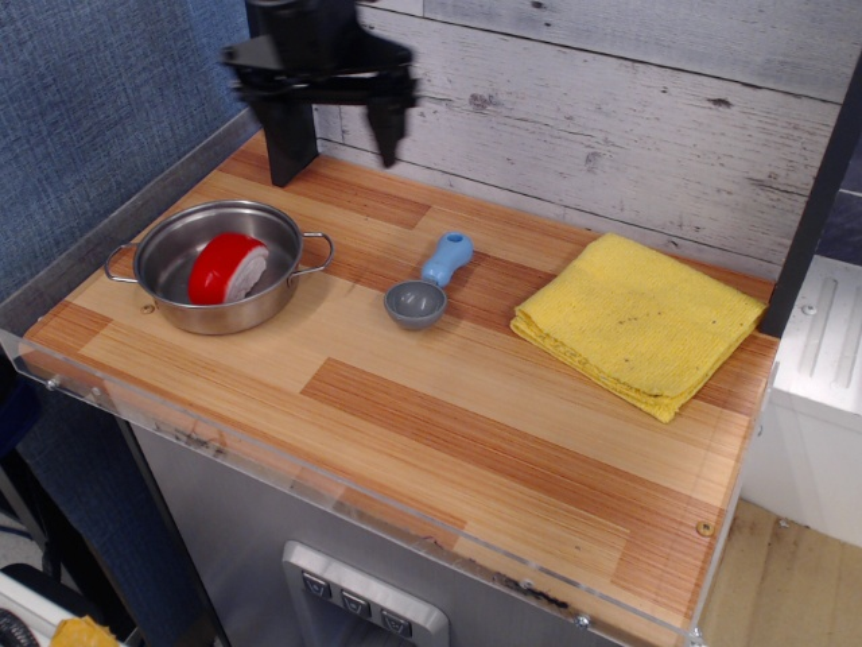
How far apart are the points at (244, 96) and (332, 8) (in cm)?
6.8
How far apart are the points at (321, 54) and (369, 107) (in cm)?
3.5
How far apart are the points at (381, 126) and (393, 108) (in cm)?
1.2
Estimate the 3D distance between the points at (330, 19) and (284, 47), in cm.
2.6
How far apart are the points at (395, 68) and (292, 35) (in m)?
0.050
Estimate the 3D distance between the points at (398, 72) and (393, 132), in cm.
3.3
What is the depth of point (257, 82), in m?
0.423
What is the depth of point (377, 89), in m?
0.406
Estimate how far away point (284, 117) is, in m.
0.443
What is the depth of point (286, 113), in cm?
44.5
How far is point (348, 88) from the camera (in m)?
0.416
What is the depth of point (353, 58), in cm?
40.0
